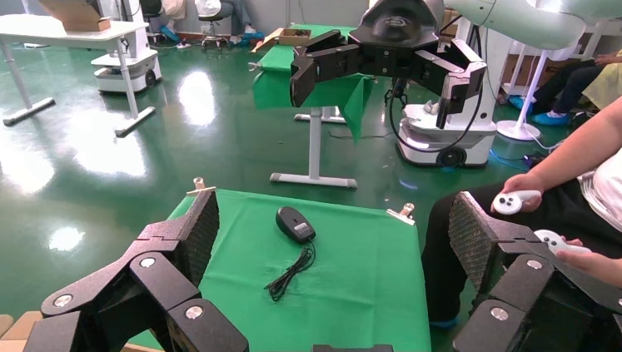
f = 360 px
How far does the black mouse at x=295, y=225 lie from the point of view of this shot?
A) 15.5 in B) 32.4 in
B) 32.4 in
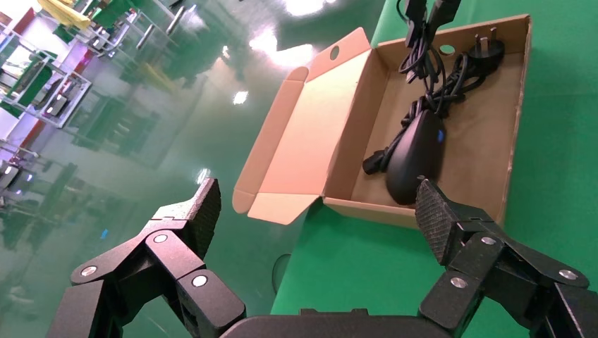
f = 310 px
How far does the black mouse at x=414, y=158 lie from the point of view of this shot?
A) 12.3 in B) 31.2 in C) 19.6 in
A) 12.3 in
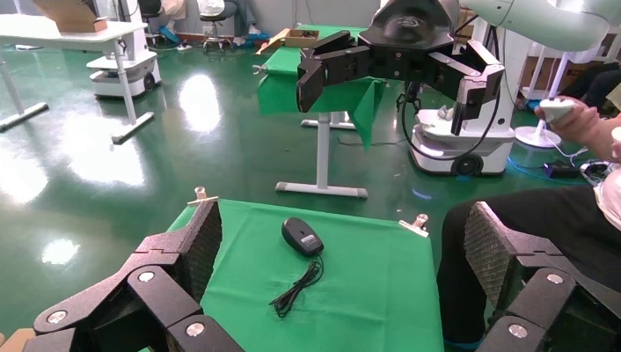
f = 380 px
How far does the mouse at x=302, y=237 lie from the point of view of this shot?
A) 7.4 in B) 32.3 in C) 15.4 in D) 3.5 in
B) 32.3 in
